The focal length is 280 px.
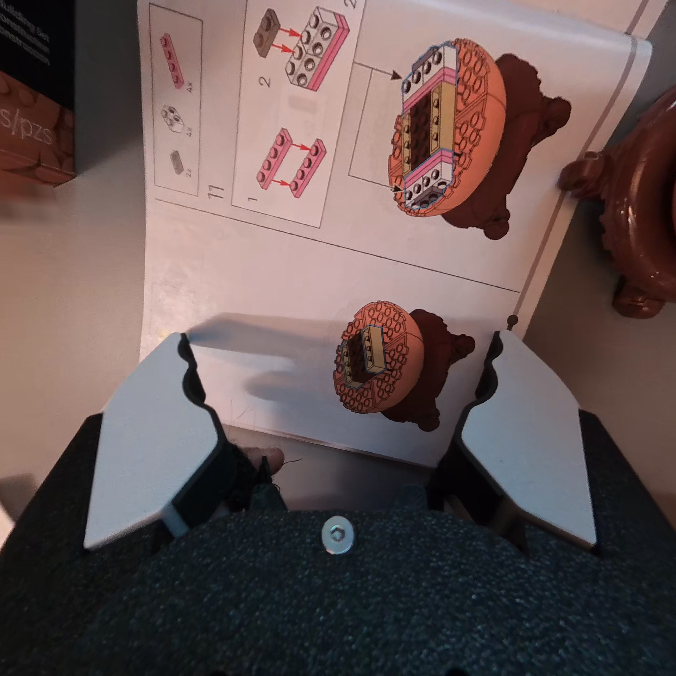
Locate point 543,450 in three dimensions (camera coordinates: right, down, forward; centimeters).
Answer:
(4.8, 2.7, 6.7)

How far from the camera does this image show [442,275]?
12.7 centimetres

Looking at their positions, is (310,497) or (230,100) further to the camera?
(310,497)

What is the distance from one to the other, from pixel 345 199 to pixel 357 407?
0.10 m

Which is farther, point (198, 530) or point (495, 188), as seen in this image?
point (495, 188)

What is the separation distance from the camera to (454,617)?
0.133 ft

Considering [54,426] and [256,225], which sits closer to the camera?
[256,225]

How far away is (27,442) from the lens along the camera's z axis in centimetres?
15.1

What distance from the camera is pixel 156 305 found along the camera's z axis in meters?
0.13

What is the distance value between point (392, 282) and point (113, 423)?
111mm

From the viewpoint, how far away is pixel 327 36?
0.10m

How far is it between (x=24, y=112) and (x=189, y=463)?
13.3 cm

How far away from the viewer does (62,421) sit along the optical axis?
0.15 meters

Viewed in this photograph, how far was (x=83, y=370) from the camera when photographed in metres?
0.14

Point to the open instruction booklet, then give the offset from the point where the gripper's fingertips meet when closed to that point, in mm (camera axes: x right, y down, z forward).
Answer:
(292,263), offset (-20, -25, -17)

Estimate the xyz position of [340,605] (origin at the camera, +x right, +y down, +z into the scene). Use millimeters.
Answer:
(0, 40, 42)

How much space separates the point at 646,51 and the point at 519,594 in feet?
0.59

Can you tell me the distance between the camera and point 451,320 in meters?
0.13
